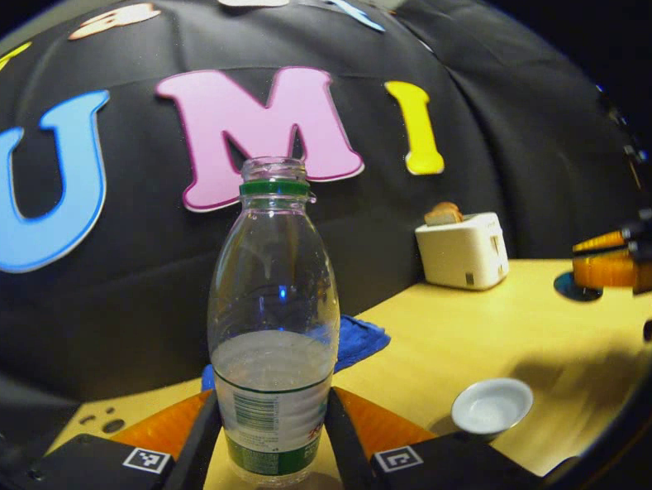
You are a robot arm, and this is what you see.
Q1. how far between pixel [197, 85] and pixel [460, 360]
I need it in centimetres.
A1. Around 64.7cm.

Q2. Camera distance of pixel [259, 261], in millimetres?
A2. Around 94mm.

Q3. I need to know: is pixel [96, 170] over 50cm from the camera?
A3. Nope.

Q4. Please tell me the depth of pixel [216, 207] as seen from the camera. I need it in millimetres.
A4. Around 382mm.

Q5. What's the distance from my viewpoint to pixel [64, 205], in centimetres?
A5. Around 25.2cm.

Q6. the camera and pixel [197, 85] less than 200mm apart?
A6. Nope.

